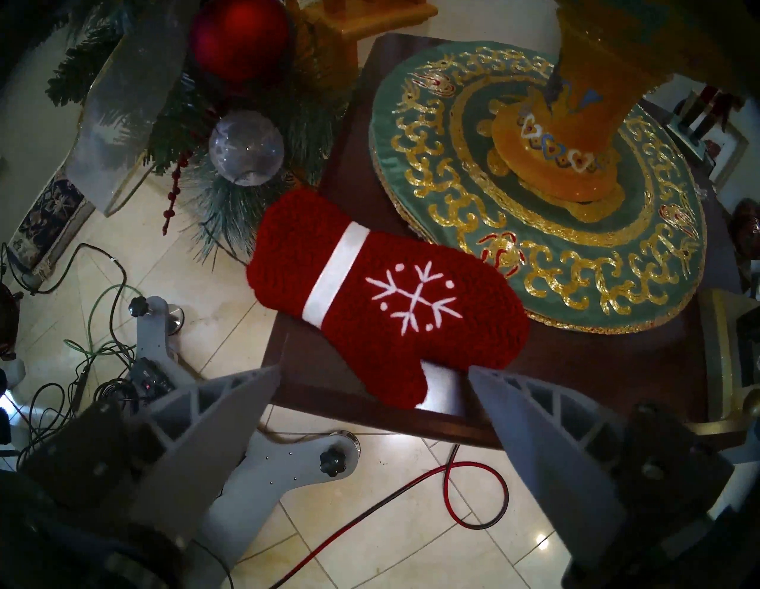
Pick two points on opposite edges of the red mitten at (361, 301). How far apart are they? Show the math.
Actual size ≈ 12.2 cm
Edges: (253, 258), (509, 361)
Size in the image = sqrt((509 - 253)^2 + (361 - 258)^2) = 276 px
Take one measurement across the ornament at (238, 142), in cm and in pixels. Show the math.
Actual size ≈ 7.4 cm
Edges: (215, 127), (278, 169)
Size in the image = sqrt((278 - 215)^2 + (169 - 127)^2) = 76 px
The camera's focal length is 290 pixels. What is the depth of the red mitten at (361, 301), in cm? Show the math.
Distance from the camera = focal length * actual size / size in the image = 290 * 12.2 / 276 = 12.8 cm
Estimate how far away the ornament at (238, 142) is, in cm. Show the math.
Distance from the camera = focal length * actual size / size in the image = 290 * 7.4 / 76 = 28.2 cm
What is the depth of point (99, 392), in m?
0.656
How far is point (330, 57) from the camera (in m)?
0.535
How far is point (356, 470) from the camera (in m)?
0.703
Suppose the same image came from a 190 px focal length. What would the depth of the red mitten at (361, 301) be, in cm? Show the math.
Distance from the camera = focal length * actual size / size in the image = 190 * 12.2 / 276 = 8.4 cm
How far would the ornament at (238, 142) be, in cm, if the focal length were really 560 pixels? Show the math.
Distance from the camera = focal length * actual size / size in the image = 560 * 7.4 / 76 = 54.5 cm
